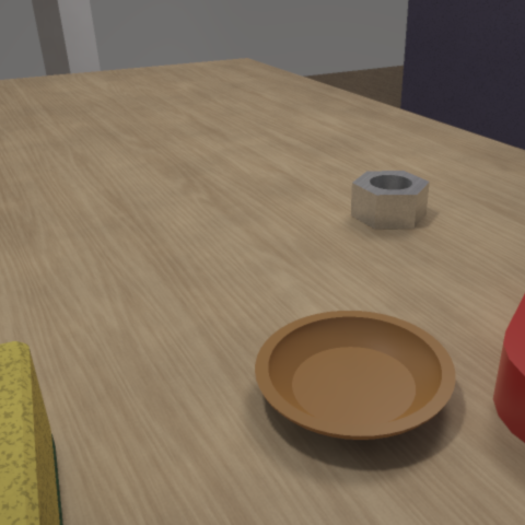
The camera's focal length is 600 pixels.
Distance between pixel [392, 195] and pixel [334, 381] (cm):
14
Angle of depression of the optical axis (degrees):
28
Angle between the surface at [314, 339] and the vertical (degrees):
48
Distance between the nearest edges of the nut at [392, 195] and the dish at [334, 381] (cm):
10
